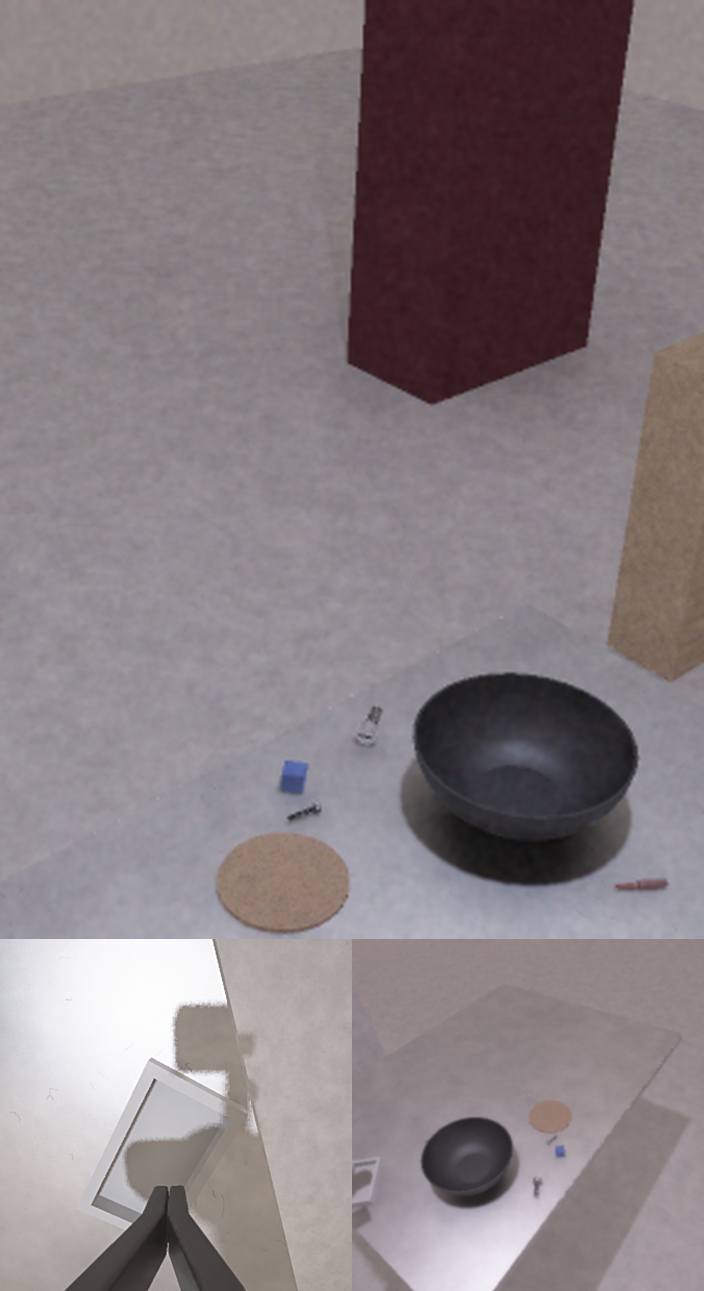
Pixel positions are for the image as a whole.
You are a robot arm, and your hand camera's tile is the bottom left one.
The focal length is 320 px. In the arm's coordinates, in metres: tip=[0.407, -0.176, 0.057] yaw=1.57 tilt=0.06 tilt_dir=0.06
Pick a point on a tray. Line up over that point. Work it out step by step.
Tray: at (160, 1145)
Spot straight below the gripper: (176, 1141)
Gap right in the picture: about -0.010 m
Gap up in the picture: about -0.002 m
Picture right, in the arm's axes = (cos(yaw), sin(yaw)) = (cos(1.57), sin(1.57)) = (0.001, 1.000)
Picture up, in the arm's axes = (-sin(yaw), cos(yaw)) = (-1.000, 0.001)
Move = gap right * picture right + gap up * picture up = -0.010 * (0.001, 1.000) + (-0.002) * (-1.000, 0.001) = (0.002, -0.010) m
Target = tip + move = (0.407, -0.176) + (0.002, -0.010) = (0.409, -0.186) m
Length of the move = sqrt(0.002^2 + (-0.010)^2) = 0.010 m
Lined up before moving (within 0.02 m)? 0.010 < 0.02, so yes
